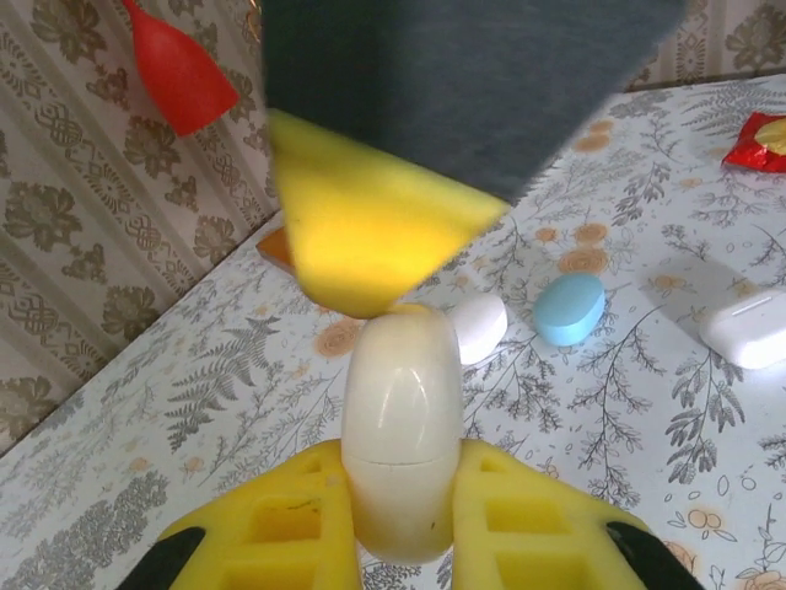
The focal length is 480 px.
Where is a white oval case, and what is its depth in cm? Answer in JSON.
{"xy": [402, 393], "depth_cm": 7.5}
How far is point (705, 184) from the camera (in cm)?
42.3
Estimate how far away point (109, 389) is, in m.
0.49
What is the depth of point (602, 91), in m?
0.06
